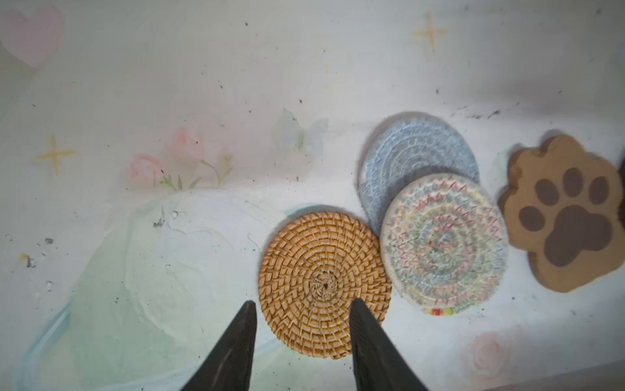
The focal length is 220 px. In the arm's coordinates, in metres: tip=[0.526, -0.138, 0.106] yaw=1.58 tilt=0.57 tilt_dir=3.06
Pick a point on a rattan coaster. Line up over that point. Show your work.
Rattan coaster: pixel (322, 266)
Where the gripper would land: (297, 268)
Gap right in the image ≈ 0.020 m
Gap up in the image ≈ 0.001 m
Image right, in the arm's axes = (cos(yaw), sin(yaw)) = (cos(1.58), sin(1.58)) = (-0.009, 1.000)
Image up, in the arm's axes = (-sin(yaw), cos(yaw)) = (-1.000, -0.009)
Move = gap right · image right + gap up · image up = 0.020 · (-0.009, 1.000) + 0.001 · (-1.000, -0.009) = (-0.001, 0.020) m
Target = tip + move = (0.526, -0.138) + (-0.001, 0.020) = (0.525, -0.118) m
Length of the move = √((-0.001)² + 0.020²) = 0.02002 m
Lined up to begin with (within 0.02 m)? 0.02002 ≥ 0.02, so no
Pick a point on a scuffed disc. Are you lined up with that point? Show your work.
Scuffed disc: pixel (443, 239)
Where the gripper would land: (297, 268)
Gap right in the image ≈ 0.118 m
Gap up in the image ≈ 0.020 m
Image right, in the arm's axes = (cos(yaw), sin(yaw)) = (cos(1.58), sin(1.58)) = (-0.009, 1.000)
Image up, in the arm's axes = (-sin(yaw), cos(yaw)) = (-1.000, -0.009)
Move = gap right · image right + gap up · image up = 0.118 · (-0.009, 1.000) + 0.020 · (-1.000, -0.009) = (-0.021, 0.118) m
Target = tip + move = (0.526, -0.138) + (-0.021, 0.118) = (0.505, -0.020) m
Length of the move = √((-0.021)² + 0.118²) = 0.120 m
Lined up (within 0.02 m)? 0.120 ≥ 0.02, so no
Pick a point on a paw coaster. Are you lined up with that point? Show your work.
Paw coaster: pixel (561, 200)
Where the gripper would land: (297, 268)
Gap right in the image ≈ 0.231 m
Gap up in the image ≈ 0.049 m
Image right, in the arm's axes = (cos(yaw), sin(yaw)) = (cos(1.58), sin(1.58)) = (-0.009, 1.000)
Image up, in the arm's axes = (-sin(yaw), cos(yaw)) = (-1.000, -0.009)
Move = gap right · image right + gap up · image up = 0.231 · (-0.009, 1.000) + 0.049 · (-1.000, -0.009) = (-0.051, 0.231) m
Target = tip + move = (0.526, -0.138) + (-0.051, 0.231) = (0.475, 0.093) m
Length of the move = √((-0.051)² + 0.231²) = 0.237 m
Lined up (within 0.02 m)? 0.237 ≥ 0.02, so no
